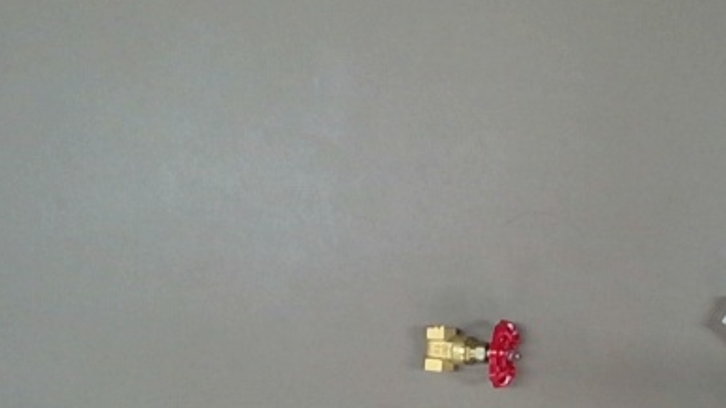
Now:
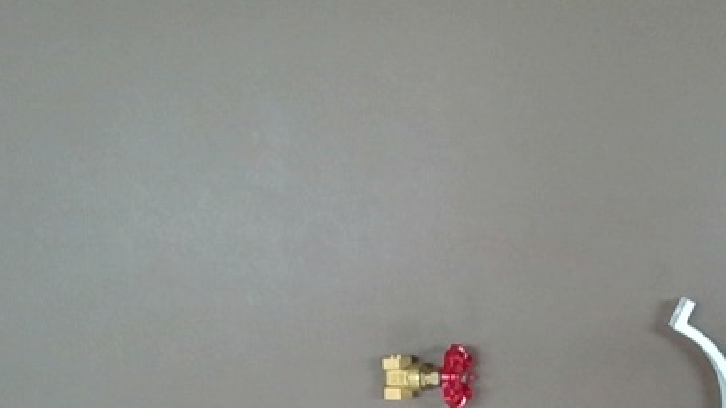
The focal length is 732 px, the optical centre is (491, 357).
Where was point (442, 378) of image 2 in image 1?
[489, 354]
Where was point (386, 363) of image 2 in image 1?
[430, 333]
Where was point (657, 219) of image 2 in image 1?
[723, 211]
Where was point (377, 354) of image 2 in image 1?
[420, 323]
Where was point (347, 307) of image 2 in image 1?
[394, 271]
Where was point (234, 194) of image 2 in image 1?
[287, 142]
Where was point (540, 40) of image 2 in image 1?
[623, 14]
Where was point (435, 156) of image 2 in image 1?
[502, 124]
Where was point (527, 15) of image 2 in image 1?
out of view
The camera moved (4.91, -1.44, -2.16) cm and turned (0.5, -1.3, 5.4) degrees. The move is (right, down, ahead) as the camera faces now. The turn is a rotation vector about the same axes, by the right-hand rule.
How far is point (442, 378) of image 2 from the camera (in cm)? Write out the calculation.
In image 1: (489, 354)
Lens distortion: small
With the camera's turn undone = (489, 354) rotated by (-0.5, 1.3, -5.4) degrees = (506, 360)
Shift in x = 506 - 442 = 64 px
Pixels from centre = 506 - 491 = 15 px
Depth = (focal length * move right - pixels from centre * move ahead) / shift = (732 * 4.91 - 15 * (-2.16)) / 64 = (3594.12 - (-32.4)) / 64 = 3626.52 / 64 = 56.7 cm
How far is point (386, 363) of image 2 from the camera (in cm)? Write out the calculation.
In image 1: (430, 333)
Lens distortion: small
With the camera's turn undone = (430, 333) rotated by (-0.5, 1.3, -5.4) degrees = (445, 344)
Shift in x = 445 - 386 = 59 px
Pixels from centre = 445 - 491 = -46 px
Depth = (focal length * move right - pixels from centre * move ahead) / shift = (732 * 4.91 - (-46) * (-2.16)) / 59 = (3594.12 - 99.36) / 59 = 3494.76 / 59 = 59.2 cm
